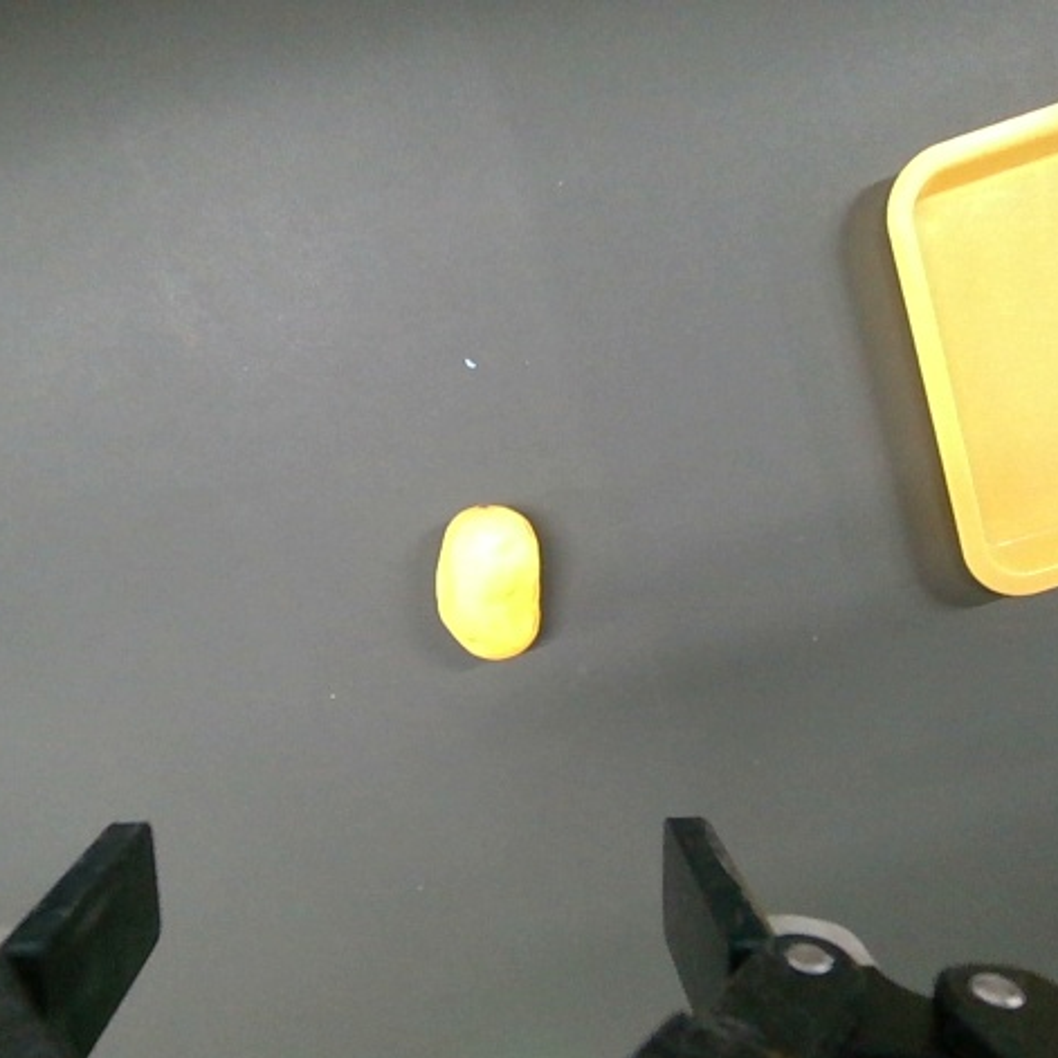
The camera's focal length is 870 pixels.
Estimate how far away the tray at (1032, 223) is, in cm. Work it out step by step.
Physical span: about 26.7 cm
Edge pixels: (1033, 113), (1033, 591)
Apparent span = 591 - 113 = 478 px
Depth = focal length * physical span / apparent span = 870 * 26.7 / 478 = 48.6 cm
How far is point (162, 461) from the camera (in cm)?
53.5
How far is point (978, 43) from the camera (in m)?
0.49
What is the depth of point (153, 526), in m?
0.54
